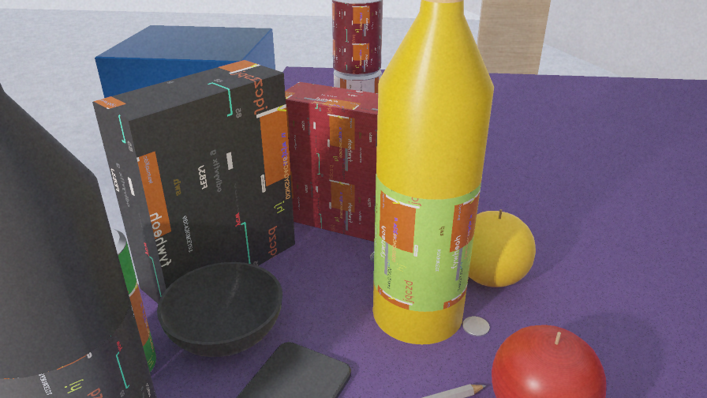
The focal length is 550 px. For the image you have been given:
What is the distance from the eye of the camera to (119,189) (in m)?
0.501

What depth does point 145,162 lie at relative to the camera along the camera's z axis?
45.5 centimetres

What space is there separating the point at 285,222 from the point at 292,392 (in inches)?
8.32

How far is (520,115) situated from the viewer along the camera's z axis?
3.203 feet

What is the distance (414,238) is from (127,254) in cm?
22.4

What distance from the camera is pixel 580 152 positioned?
0.850 m

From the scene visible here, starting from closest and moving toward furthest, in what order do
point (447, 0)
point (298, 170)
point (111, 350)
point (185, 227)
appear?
point (111, 350), point (447, 0), point (185, 227), point (298, 170)

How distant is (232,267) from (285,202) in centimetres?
9.7

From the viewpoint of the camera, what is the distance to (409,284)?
0.472 m

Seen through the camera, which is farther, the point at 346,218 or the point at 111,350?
the point at 346,218

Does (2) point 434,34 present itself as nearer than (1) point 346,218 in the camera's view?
Yes

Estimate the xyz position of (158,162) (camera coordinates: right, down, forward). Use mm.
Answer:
(-164, -31, 465)

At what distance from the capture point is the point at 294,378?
0.460 metres

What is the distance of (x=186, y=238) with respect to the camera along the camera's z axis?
0.516m

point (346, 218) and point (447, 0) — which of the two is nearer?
point (447, 0)

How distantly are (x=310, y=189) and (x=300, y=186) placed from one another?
0.014 metres

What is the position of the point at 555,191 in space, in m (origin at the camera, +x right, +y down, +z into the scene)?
(0.273, -0.010, 0.746)

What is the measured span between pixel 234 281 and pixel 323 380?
0.477 ft

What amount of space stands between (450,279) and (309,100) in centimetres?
25.0

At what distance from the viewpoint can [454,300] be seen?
1.604 ft

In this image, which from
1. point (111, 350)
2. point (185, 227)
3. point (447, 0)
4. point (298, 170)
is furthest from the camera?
point (298, 170)

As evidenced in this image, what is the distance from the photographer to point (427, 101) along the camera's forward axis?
38.7 centimetres

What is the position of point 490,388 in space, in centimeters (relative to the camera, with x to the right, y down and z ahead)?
(11.5, 15.9, 46.2)
